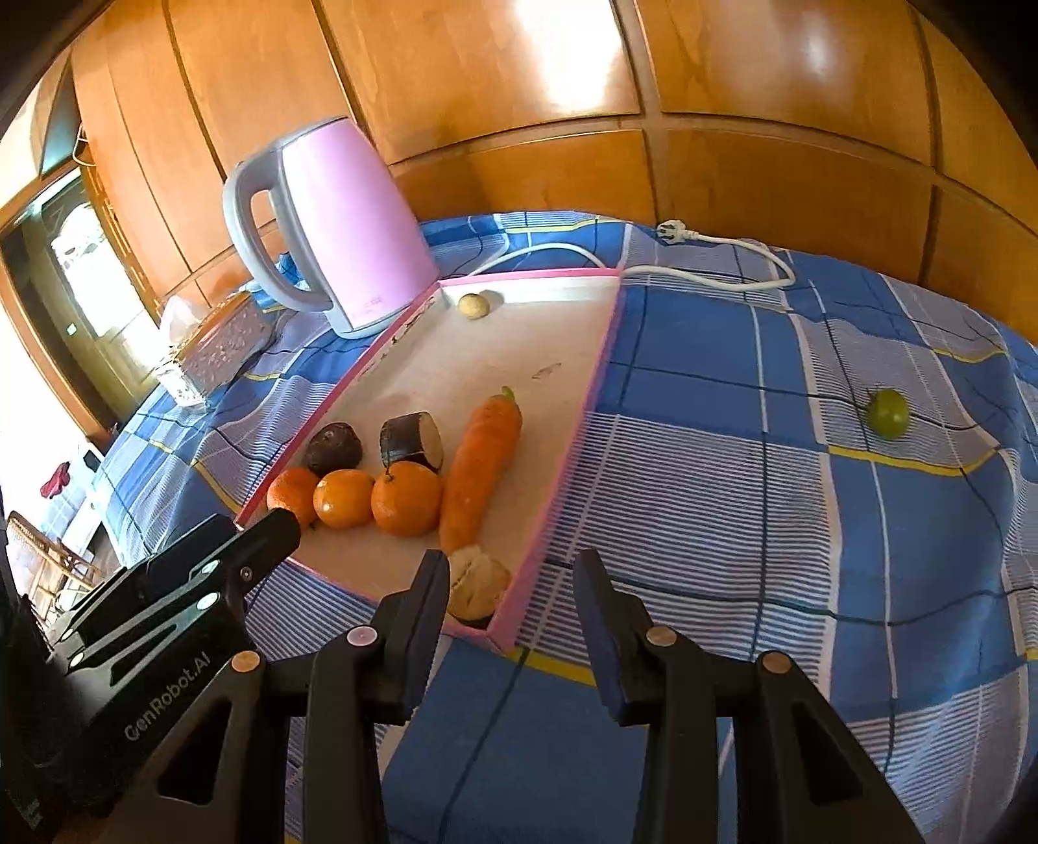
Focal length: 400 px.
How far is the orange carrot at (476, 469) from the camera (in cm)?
20.4
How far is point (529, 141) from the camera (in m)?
0.376
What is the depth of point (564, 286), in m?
0.325
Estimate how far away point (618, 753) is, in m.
0.117
